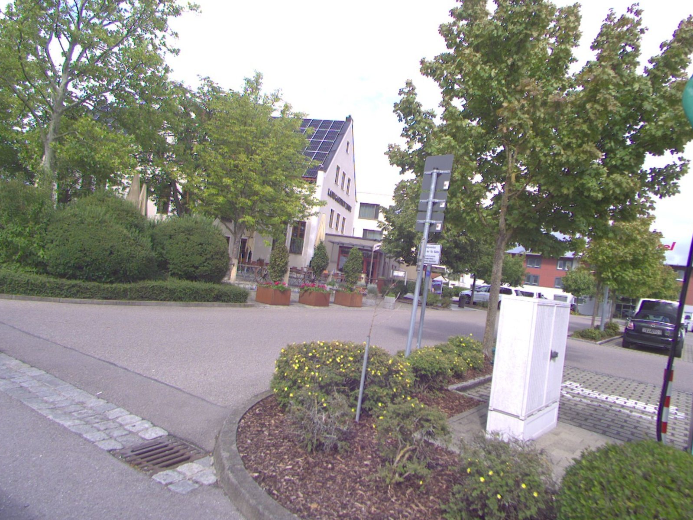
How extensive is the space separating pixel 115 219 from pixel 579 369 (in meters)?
10.9

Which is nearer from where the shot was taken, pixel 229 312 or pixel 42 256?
pixel 42 256

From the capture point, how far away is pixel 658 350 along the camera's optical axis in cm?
1513

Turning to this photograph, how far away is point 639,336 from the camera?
14155mm

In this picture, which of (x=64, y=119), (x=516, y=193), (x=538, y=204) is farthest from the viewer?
(x=64, y=119)

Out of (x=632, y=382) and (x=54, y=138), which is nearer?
(x=632, y=382)

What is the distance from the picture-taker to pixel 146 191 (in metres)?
25.1

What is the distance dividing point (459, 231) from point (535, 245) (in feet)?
5.60

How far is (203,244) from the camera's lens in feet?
38.6

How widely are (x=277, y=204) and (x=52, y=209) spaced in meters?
9.70

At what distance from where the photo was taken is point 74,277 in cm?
953

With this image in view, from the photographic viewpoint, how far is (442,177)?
17.2 ft

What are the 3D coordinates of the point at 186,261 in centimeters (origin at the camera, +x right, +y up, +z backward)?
(-419, -3, -1140)

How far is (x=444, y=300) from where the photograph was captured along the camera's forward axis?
22910mm

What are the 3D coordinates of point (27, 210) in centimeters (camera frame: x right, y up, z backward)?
(-690, 102, -957)

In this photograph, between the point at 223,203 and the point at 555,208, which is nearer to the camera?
the point at 555,208

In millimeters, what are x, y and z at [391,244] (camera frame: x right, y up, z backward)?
(2550, 829, -23807)

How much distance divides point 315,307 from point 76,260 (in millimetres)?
7640

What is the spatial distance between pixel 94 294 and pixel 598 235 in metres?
10.3

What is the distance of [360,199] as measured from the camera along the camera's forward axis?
5064 cm

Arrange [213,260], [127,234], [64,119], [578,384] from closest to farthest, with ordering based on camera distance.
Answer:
[578,384] < [127,234] < [213,260] < [64,119]

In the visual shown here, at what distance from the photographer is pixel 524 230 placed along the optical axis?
25.7ft

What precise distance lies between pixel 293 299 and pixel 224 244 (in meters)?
4.99
